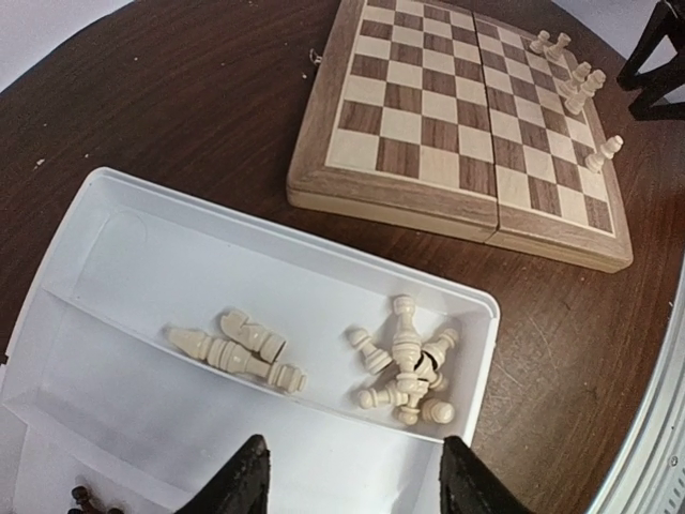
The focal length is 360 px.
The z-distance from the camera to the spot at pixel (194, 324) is 204 millimetres.
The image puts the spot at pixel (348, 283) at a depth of 224 millimetres.
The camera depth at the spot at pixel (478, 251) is 250 millimetres.
